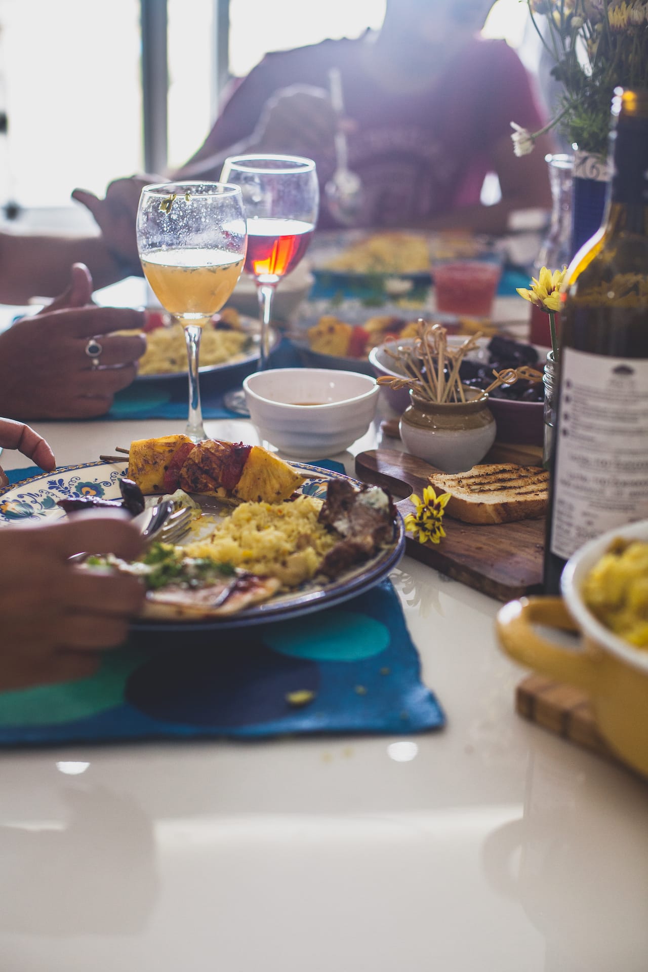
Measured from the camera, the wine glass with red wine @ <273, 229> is 1.078 m away.
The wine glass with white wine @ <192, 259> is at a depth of 0.929 m.
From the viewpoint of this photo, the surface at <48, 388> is 1.056 m away.
